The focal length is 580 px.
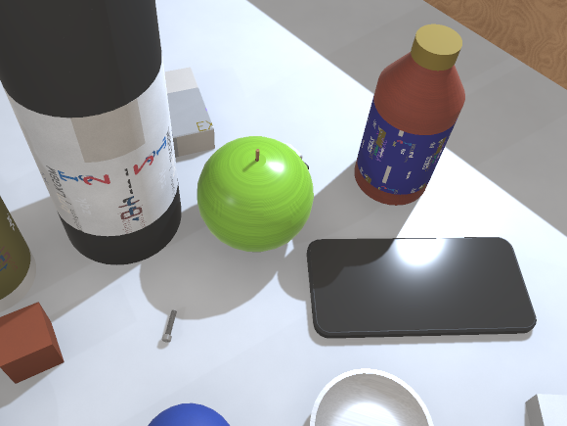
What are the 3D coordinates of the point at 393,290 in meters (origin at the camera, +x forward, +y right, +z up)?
(0.421, 0.078, -0.055)

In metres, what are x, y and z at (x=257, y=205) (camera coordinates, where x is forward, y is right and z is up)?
(0.382, -0.017, 0.005)

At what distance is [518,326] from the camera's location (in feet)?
1.351

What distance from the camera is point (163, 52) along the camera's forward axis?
556 mm

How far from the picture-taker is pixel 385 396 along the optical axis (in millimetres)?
381

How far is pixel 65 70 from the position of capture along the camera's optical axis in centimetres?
27.1

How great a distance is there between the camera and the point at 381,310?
16.18 inches

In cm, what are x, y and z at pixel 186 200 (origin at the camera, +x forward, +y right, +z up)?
(46.1, -7.7, 1.0)

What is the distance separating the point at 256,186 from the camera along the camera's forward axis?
38.2 cm

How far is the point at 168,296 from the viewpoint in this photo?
0.414 metres

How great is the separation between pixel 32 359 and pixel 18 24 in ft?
0.682

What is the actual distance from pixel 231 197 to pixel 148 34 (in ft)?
0.414

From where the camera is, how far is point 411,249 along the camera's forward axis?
441mm

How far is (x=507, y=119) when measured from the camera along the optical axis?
53.6cm
